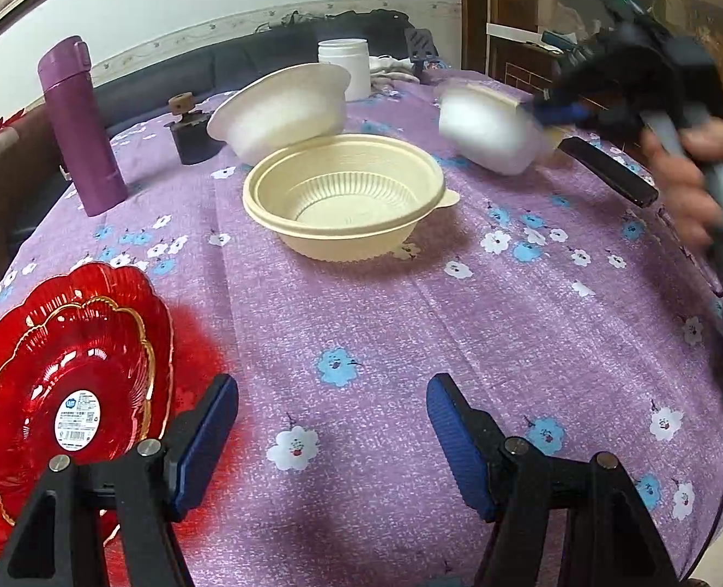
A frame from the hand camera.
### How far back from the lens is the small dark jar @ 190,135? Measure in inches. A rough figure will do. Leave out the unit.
14

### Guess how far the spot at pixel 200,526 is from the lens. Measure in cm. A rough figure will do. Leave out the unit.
11

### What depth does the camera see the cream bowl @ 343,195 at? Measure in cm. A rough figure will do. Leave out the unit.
29

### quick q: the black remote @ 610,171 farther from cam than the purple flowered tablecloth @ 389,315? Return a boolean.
True

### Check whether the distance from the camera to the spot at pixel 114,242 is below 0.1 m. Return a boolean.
False

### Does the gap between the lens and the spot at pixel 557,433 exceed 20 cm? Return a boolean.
False

